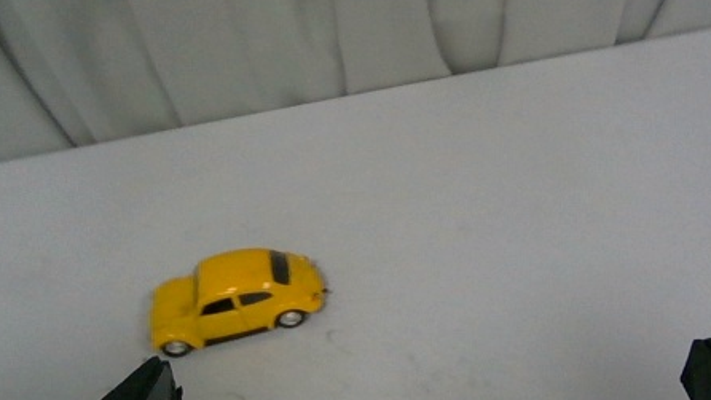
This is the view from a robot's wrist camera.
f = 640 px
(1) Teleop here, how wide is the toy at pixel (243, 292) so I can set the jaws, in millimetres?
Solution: 48mm
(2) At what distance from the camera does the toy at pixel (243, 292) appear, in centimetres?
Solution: 35.3cm
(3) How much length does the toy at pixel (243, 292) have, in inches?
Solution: 4.0in
